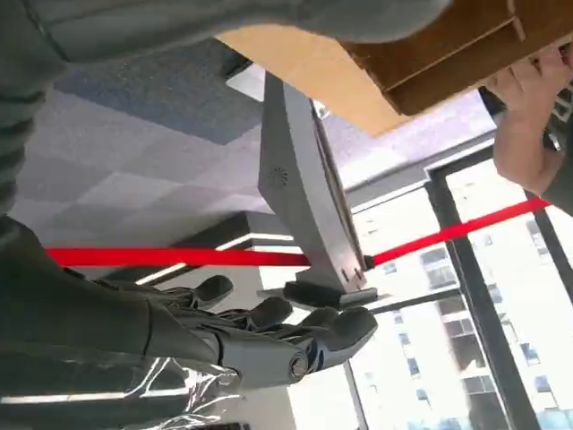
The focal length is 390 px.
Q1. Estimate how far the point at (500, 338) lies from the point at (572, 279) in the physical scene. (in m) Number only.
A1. 0.68

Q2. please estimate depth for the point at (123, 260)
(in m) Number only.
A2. 0.85

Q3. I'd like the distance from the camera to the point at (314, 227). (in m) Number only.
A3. 1.34

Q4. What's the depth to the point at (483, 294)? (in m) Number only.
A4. 3.15

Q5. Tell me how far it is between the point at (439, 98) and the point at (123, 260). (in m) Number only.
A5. 0.75

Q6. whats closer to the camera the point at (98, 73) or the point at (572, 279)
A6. point at (98, 73)

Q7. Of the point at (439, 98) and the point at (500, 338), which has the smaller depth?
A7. point at (439, 98)

